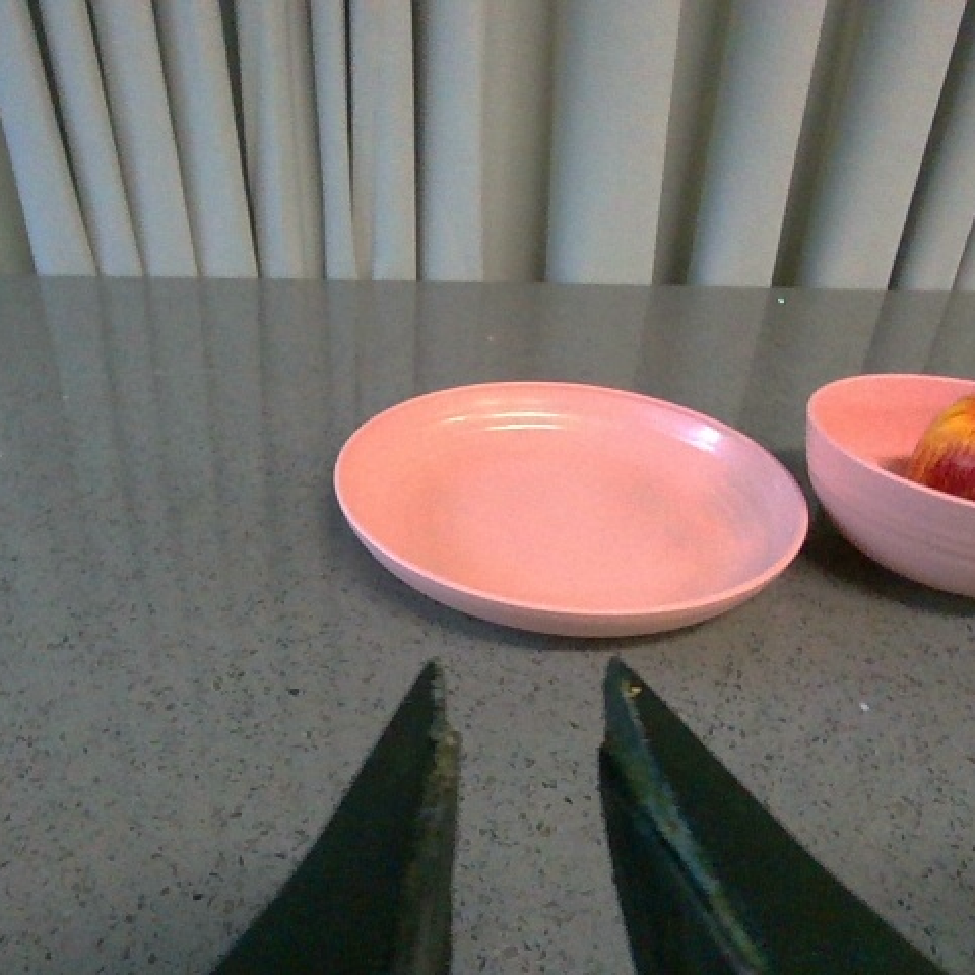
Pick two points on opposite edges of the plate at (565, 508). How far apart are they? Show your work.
Actual size ≈ 18.5 cm
Edge pixels: (342, 508), (805, 508)
Size in pixels = 805 - 342 = 463 px
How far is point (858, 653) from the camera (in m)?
0.290
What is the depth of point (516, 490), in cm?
37.8
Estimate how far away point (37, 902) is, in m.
0.200
